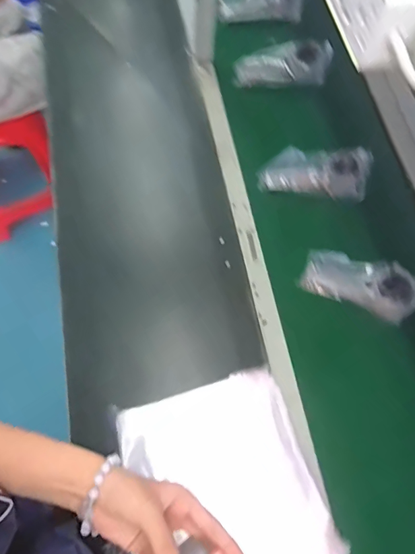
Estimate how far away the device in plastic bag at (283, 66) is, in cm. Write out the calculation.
Endpoints: (233, 66), (331, 61)
Real span ≈ 19.4 cm
Span in pixels = √((331 − 233)² + (66 − 61)²) = 98 px
Focal length ≈ 420 px
Distance = focal length × real span ÷ span in pixels = 420 × 19.4 ÷ 98 = 83.1 cm
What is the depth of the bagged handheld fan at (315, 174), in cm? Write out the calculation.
Endpoints: (263, 166), (369, 176)
Real span ≈ 18.6 cm
Span in pixels = √((369 − 263)² + (176 − 166)²) = 106 px
Distance = focal length × real span ÷ span in pixels = 420 × 18.6 ÷ 106 = 73.7 cm
